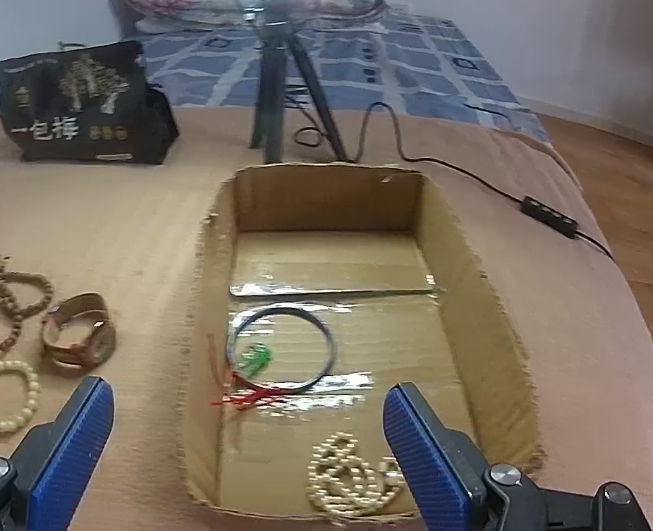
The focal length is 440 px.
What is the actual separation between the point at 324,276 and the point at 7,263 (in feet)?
0.972

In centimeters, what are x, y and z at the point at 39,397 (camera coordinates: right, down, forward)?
(-19.1, 9.2, 23.7)

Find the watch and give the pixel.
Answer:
[79,332]

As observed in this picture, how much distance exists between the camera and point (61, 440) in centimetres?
7.5

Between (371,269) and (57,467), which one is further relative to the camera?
(371,269)

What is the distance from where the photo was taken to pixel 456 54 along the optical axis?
97.1cm

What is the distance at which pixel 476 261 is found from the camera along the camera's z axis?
0.909 ft

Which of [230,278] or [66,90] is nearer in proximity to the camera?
[230,278]

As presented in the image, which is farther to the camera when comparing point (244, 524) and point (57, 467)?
point (244, 524)

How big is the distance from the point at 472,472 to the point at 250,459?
0.566ft

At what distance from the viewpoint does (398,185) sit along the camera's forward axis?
0.358m

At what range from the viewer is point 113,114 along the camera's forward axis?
424 millimetres

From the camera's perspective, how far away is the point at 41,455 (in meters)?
0.068

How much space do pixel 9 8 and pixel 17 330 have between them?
30.16 inches

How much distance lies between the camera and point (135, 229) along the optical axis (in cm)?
37.4

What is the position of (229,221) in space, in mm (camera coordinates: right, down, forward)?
(-76, -35, 336)

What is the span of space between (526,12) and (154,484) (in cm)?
178.3

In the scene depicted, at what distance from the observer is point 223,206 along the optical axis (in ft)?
1.038
